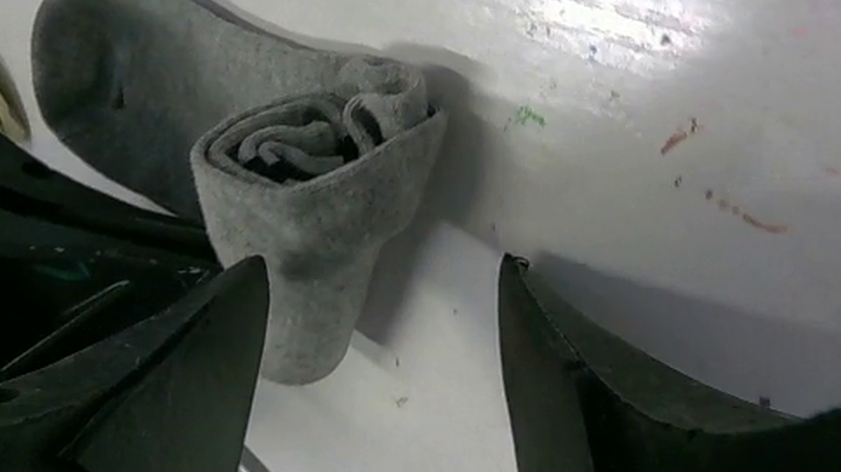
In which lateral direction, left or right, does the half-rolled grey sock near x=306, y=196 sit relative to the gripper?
left

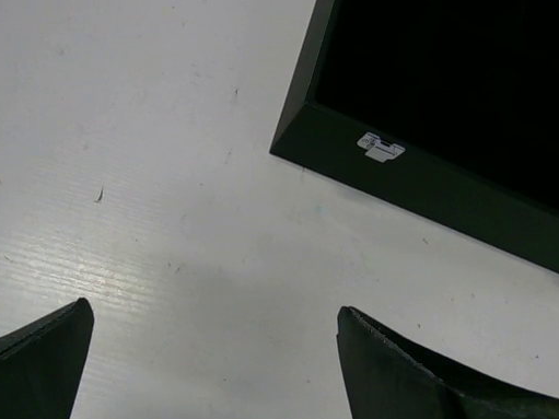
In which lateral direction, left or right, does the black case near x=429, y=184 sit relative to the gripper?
right

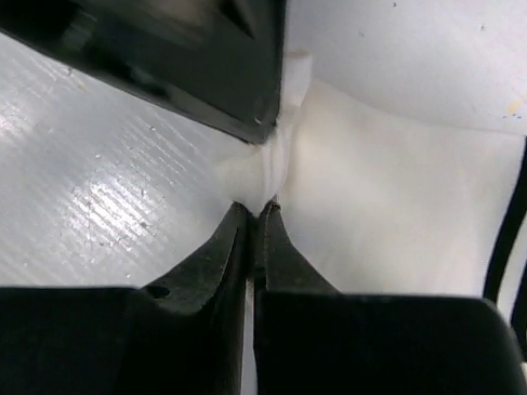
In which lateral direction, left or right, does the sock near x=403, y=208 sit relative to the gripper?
right

